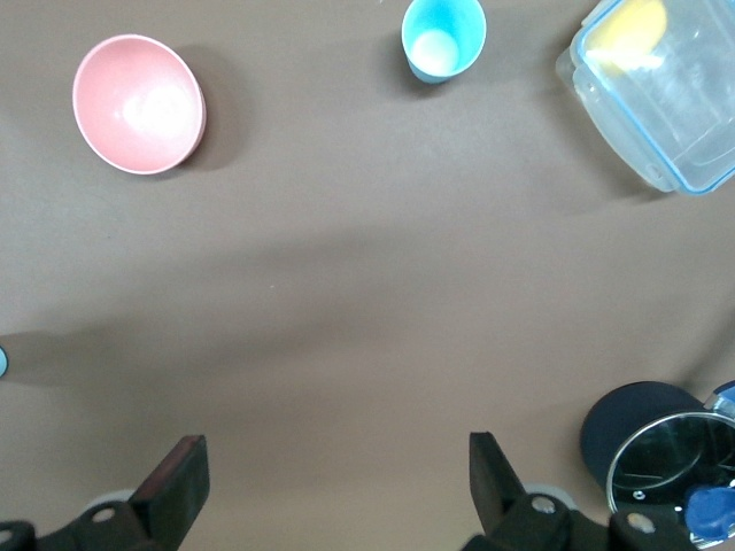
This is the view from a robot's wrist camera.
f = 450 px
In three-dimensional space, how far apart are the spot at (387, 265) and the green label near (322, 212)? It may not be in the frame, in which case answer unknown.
unknown
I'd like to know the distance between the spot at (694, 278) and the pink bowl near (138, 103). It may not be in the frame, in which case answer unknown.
It comes to 67.2 cm.
